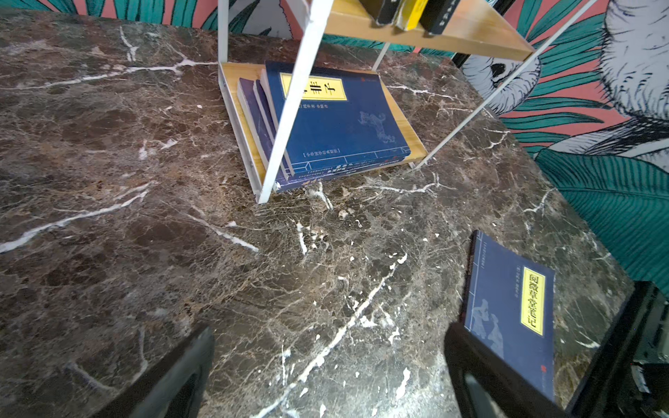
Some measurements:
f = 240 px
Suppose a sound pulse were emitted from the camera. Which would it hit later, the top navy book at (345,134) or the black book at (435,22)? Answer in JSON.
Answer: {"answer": "the top navy book"}
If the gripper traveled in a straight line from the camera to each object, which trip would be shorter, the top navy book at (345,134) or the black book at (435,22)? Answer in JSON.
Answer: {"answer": "the black book"}
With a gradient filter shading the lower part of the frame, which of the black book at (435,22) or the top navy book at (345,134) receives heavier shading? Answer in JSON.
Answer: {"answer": "the top navy book"}
